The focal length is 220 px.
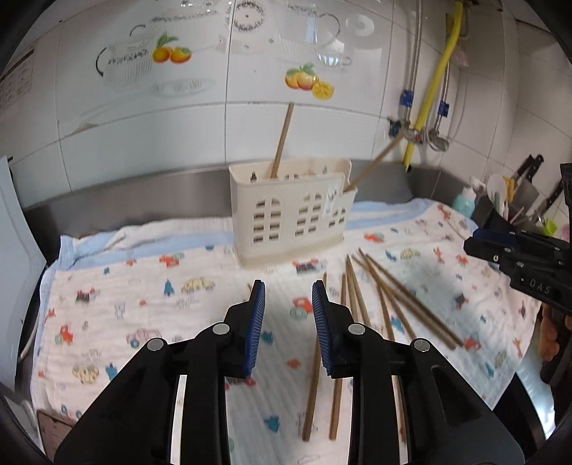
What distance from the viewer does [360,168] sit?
457 millimetres

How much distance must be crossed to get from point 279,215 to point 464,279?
393mm

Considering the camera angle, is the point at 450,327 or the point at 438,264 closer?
the point at 450,327

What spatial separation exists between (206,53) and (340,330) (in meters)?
0.389

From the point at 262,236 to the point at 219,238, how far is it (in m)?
0.113

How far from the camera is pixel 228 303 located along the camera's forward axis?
27.4cm

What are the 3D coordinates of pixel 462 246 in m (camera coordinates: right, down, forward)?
(0.433, 0.039, 0.424)

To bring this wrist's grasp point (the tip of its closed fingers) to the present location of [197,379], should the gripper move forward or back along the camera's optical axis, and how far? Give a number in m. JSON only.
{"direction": "back", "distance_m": 0.078}

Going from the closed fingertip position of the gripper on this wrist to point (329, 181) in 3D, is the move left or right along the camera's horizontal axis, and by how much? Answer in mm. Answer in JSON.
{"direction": "right", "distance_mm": 55}

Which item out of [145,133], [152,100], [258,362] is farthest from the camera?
[145,133]

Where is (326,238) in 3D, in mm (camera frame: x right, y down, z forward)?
(65, 12, 366)

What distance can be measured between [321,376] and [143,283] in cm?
27.6

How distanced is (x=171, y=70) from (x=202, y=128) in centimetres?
12.1

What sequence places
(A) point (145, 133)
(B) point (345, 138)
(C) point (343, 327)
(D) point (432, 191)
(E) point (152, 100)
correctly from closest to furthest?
(C) point (343, 327) → (E) point (152, 100) → (A) point (145, 133) → (B) point (345, 138) → (D) point (432, 191)

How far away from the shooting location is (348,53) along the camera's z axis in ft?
1.020

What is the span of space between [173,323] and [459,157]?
2.662ft

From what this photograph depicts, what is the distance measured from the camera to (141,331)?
0.213m

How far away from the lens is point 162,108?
0.893 ft

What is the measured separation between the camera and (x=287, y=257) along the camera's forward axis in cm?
34.4

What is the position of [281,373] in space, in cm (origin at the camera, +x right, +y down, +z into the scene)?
(-0.8, 15.5, 20.5)

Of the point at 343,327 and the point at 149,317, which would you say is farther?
the point at 149,317

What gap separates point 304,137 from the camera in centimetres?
39.7

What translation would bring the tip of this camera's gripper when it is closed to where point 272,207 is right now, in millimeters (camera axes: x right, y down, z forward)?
(-19, -65, 147)

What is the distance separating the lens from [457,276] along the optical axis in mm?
342

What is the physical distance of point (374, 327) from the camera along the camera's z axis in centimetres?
25.8

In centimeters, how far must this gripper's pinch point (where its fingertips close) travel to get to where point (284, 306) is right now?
16.3

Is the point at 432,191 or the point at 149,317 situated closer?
the point at 149,317
